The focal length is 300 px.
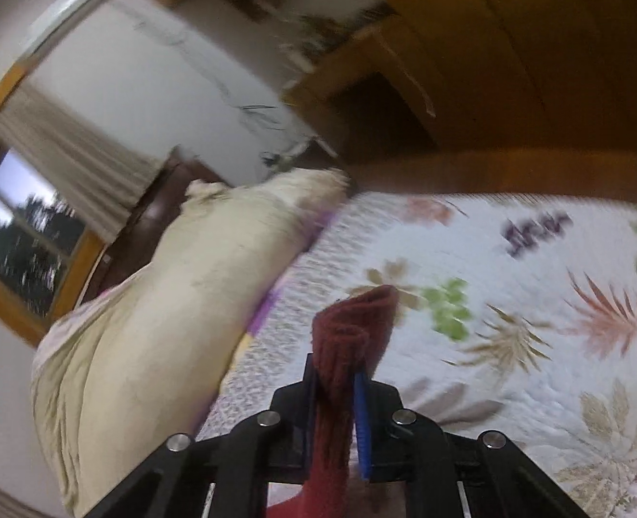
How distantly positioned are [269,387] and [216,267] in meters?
0.301

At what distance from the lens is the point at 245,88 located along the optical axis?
1.788m

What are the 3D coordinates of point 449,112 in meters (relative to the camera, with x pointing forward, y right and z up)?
(1.176, 0.607, 0.712)

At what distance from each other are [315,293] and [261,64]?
2.025 meters

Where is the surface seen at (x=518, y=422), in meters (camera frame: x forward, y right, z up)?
(0.165, 0.157, -0.126)

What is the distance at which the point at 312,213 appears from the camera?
0.676m

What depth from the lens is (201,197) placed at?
0.974 m

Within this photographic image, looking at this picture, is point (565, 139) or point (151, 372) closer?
point (151, 372)

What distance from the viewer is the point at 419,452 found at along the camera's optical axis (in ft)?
0.184

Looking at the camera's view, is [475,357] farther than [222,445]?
Yes

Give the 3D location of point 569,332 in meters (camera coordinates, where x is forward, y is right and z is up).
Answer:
(0.172, 0.207, -0.056)

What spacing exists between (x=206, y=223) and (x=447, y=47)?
3.679 ft

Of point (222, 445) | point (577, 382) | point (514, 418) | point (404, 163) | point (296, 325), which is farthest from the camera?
point (404, 163)

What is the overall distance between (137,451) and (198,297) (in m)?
0.437

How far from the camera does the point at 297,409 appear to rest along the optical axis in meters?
0.079

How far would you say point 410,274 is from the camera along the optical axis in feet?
1.171

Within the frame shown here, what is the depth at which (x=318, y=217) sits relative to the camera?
681 mm

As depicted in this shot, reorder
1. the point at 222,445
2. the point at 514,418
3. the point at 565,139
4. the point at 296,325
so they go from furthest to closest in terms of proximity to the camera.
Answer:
the point at 565,139 → the point at 296,325 → the point at 514,418 → the point at 222,445

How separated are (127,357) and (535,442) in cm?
75.9

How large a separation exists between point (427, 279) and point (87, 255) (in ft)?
6.438

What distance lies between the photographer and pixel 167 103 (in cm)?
154.9

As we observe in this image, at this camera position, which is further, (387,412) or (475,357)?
(475,357)

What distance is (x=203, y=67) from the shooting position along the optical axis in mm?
1620
